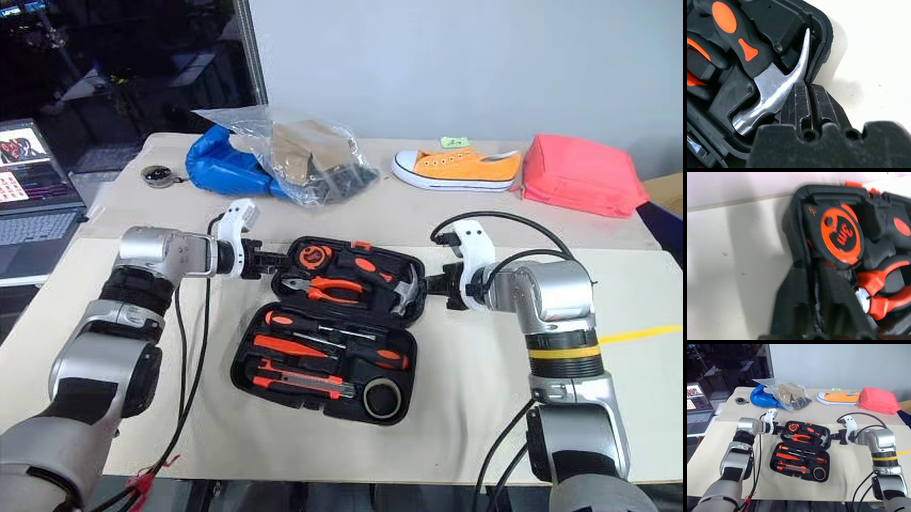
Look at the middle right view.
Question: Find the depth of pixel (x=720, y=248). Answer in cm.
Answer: 9cm.

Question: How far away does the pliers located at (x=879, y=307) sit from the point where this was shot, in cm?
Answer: 12cm.

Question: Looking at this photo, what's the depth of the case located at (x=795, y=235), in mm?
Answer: 88mm.

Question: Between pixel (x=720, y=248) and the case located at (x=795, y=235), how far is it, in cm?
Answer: 5cm.

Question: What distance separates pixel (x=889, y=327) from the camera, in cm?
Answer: 11cm.

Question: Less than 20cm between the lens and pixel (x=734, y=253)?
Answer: Yes.

